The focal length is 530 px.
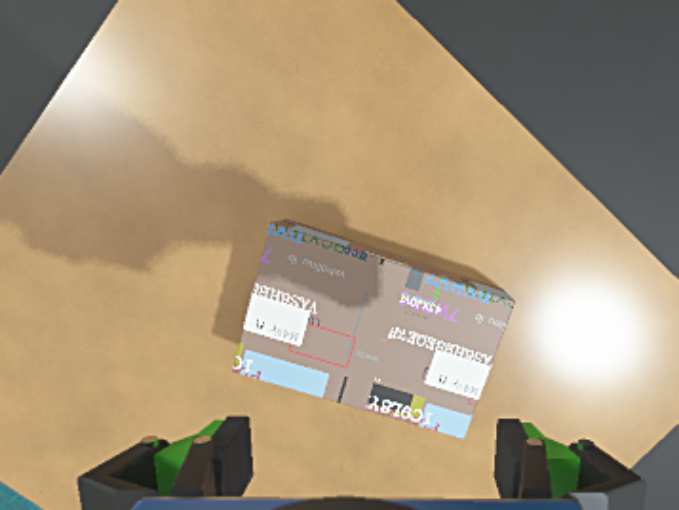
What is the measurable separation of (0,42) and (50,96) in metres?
0.03

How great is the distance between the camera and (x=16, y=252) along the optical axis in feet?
1.13

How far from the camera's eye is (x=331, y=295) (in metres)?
0.28

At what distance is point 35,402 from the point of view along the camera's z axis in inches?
13.95

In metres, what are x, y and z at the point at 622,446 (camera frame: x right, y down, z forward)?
(0.187, 0.126, 0.309)

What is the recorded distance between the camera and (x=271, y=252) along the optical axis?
0.28 meters

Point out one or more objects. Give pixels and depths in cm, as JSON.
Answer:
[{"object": "box", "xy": [371, 328], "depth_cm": 28.0}]

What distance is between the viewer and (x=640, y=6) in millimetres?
286

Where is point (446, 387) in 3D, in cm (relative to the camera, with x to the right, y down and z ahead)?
(6.0, 7.4, 27.8)

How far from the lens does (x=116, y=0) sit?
32.2cm

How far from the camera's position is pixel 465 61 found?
0.987ft

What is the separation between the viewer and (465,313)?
273mm
